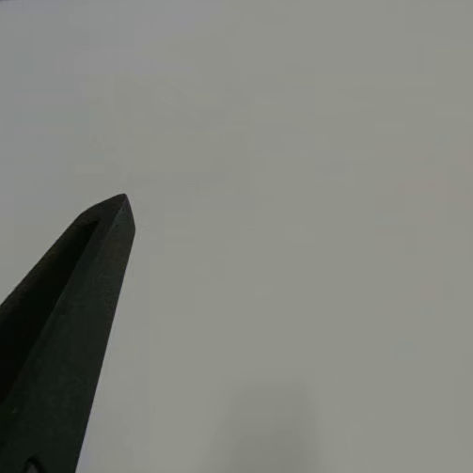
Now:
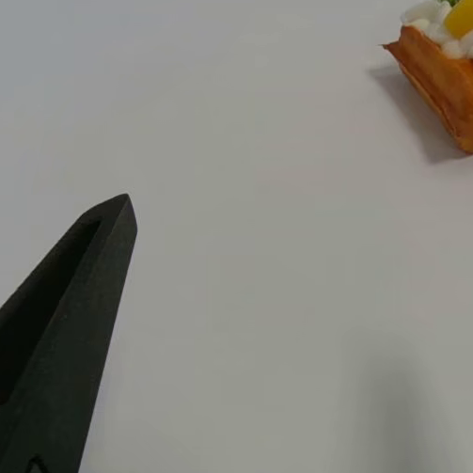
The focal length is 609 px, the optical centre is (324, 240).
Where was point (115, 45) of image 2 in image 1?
[79, 172]
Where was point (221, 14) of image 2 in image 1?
[178, 133]
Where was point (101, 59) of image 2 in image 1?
[67, 190]
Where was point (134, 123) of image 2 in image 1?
hidden
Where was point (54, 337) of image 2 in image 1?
on the gripper
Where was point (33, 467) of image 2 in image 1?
on the gripper
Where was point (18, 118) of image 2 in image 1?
out of view
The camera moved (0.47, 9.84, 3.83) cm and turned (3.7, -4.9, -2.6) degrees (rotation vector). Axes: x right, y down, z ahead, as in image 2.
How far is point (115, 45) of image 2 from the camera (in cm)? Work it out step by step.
In image 1: (79, 172)
Lens distortion: small
Corrected for the turn = (79, 172) rotated by (-3.7, 4.9, 2.6) degrees = (141, 204)
Disparity in y = 204 - 45 = 159 px
Pixels from centre = 204 - 240 = -36 px
Depth = (focal length * move down - pixels from centre * move ahead) / disparity = (609 * 9.84 - (-36) * 3.83) / 159 = (5992.56 - (-137.88)) / 159 = 6130.44 / 159 = 38.6 cm
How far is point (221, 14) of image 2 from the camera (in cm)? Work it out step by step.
In image 1: (178, 133)
Lens distortion: small
Corrected for the turn = (178, 133) rotated by (-3.7, 4.9, 2.6) degrees = (237, 169)
Disparity in y = 169 - 14 = 155 px
Pixels from centre = 169 - 240 = -71 px
Depth = (focal length * move down - pixels from centre * move ahead) / disparity = (609 * 9.84 - (-71) * 3.83) / 155 = (5992.56 - (-271.93)) / 155 = 6264.49 / 155 = 40.4 cm
